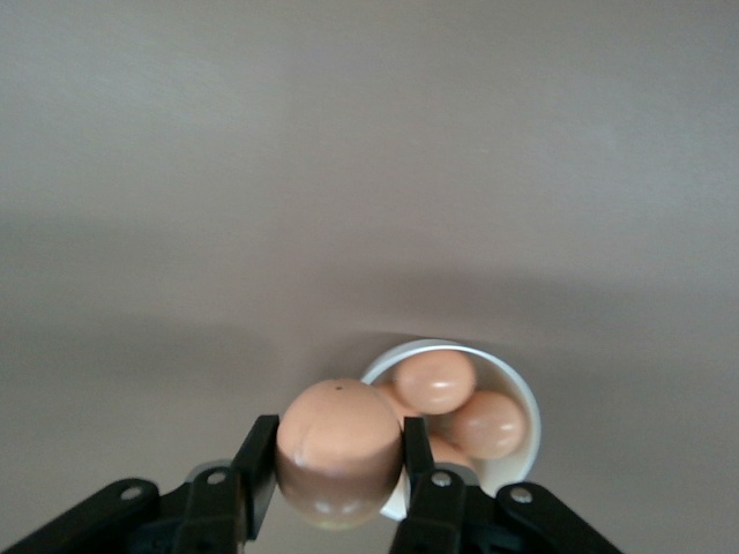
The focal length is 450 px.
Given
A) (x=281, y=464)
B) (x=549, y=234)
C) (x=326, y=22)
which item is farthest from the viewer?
(x=549, y=234)

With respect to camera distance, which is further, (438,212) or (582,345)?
(582,345)

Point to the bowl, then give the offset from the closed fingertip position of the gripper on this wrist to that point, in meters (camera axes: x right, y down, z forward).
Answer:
(522,399), offset (0.103, 0.014, 0.108)

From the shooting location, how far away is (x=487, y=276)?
0.964 feet

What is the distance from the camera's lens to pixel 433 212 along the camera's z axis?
0.284 meters

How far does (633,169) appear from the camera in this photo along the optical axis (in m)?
0.284

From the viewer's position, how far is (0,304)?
28.3 centimetres

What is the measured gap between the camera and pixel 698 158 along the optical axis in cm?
28.5

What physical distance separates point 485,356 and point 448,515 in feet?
0.561

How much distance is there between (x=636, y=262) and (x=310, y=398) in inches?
9.87

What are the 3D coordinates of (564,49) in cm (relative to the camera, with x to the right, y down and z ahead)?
(11.6, -13.9, 26.8)

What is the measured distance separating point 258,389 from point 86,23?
0.242 m

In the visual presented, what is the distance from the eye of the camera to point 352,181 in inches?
10.93

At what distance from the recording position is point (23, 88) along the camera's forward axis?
25.8cm

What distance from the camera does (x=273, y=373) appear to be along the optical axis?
0.986ft

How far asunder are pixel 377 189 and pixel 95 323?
20.2 centimetres

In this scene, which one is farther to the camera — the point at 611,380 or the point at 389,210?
the point at 611,380

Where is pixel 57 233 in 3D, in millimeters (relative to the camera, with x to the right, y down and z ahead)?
(-196, -28, 276)
